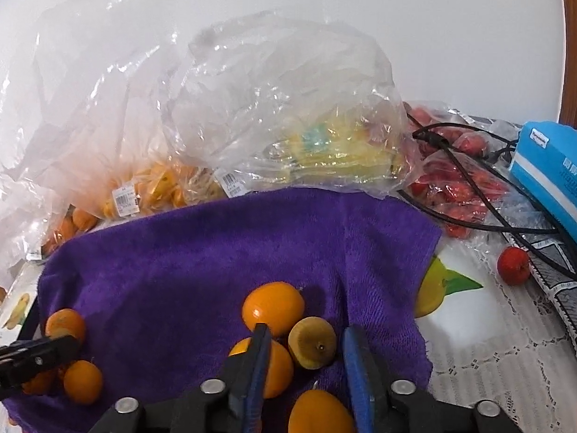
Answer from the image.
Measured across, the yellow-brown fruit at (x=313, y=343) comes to 2.5 cm.
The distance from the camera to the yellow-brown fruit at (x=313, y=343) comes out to 14.3 cm.
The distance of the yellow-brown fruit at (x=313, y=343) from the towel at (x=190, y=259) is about 14.6 cm.
